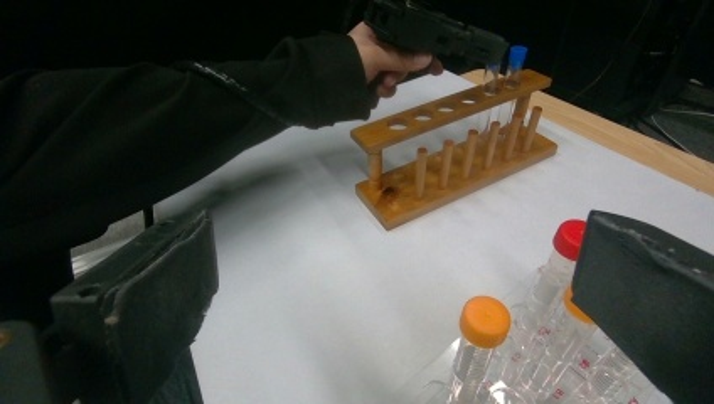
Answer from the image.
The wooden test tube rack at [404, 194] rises 85 mm from the tabletop.
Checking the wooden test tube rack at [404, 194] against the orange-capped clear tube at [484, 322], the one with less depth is the orange-capped clear tube.
